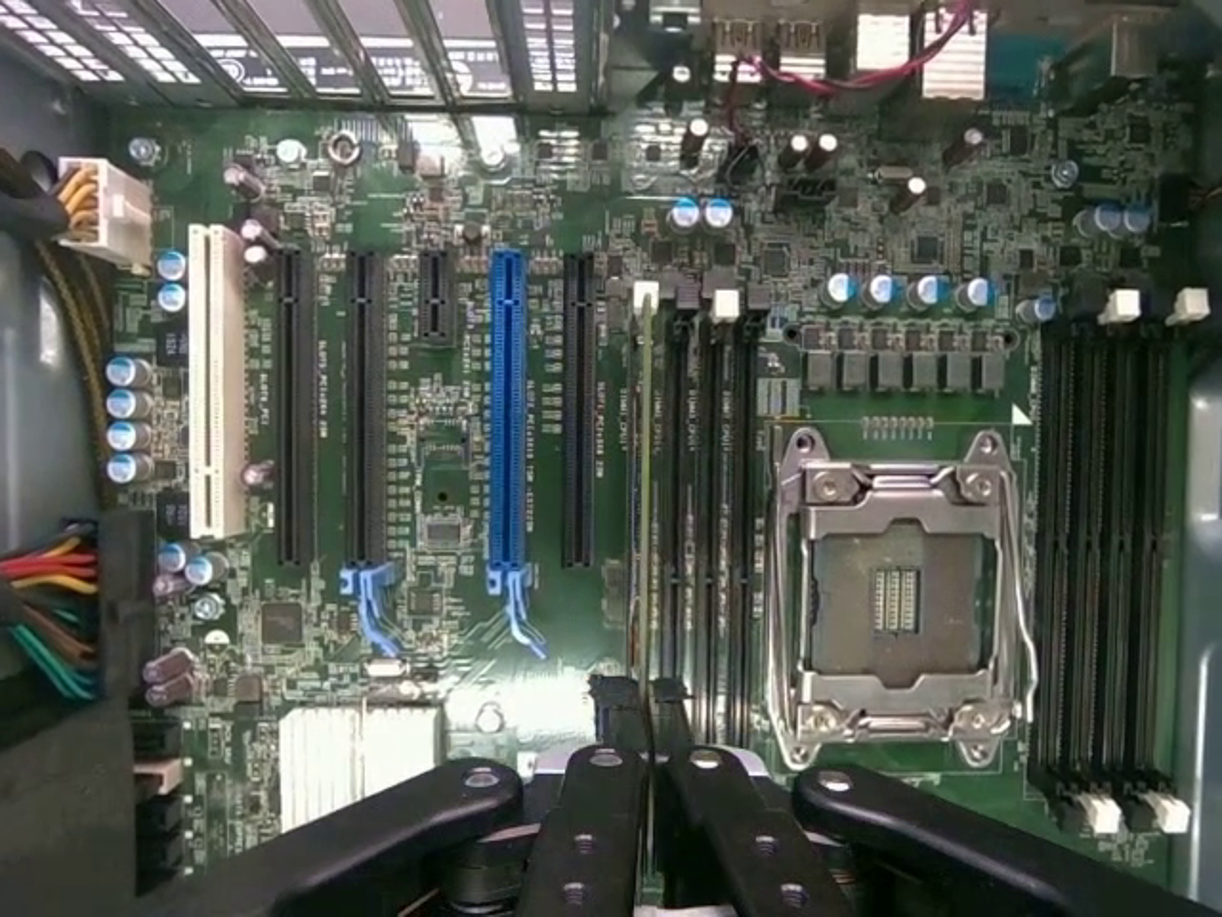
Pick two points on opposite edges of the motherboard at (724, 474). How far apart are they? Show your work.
Real size: about 31.0 cm
Edge pixels: (119, 465), (1173, 481)
Size in pixels = sqrt((1173 - 119)^2 + (481 - 465)^2) = 1054 px
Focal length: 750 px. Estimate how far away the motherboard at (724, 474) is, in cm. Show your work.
Depth = focal length * real size / size in pixels = 750 * 31.0 / 1054 = 22.1 cm
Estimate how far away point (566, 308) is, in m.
0.215
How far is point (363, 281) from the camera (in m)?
0.211
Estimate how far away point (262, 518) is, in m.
0.221
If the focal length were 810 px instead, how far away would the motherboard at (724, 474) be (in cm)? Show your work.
Depth = focal length * real size / size in pixels = 810 * 31.0 / 1054 = 23.8 cm
